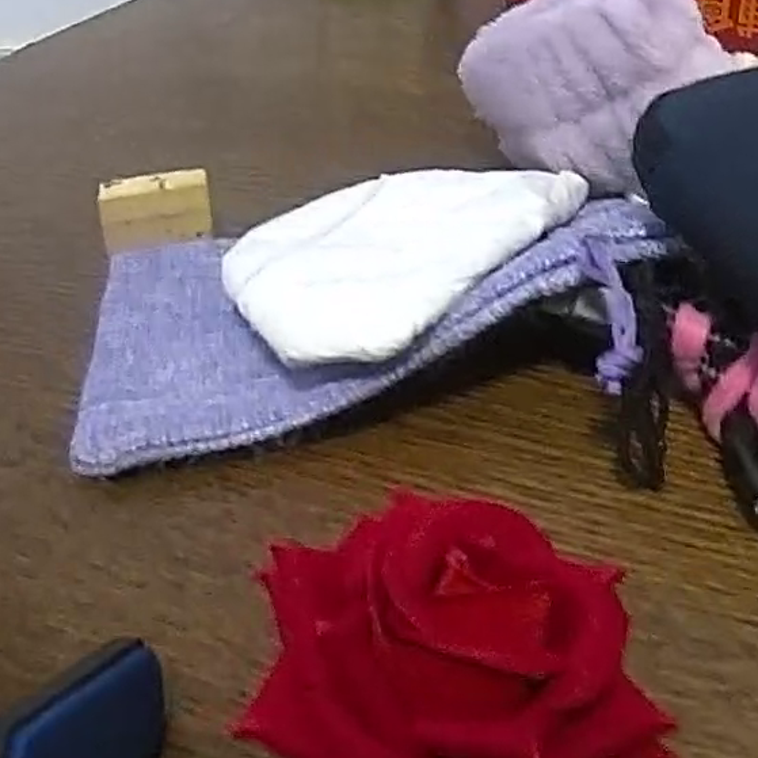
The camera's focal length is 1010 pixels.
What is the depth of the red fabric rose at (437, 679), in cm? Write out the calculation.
True span ≈ 5.0 cm
Edges: (254, 689), (625, 669)
Apparent span = √((625 − 254)² + (689 − 669)²) = 372 px
Depth = focal length × true span / apparent span = 1010 × 5.0 / 372 = 13.6 cm
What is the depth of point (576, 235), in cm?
21.1
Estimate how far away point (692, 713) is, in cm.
15.4
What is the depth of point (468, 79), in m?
0.30
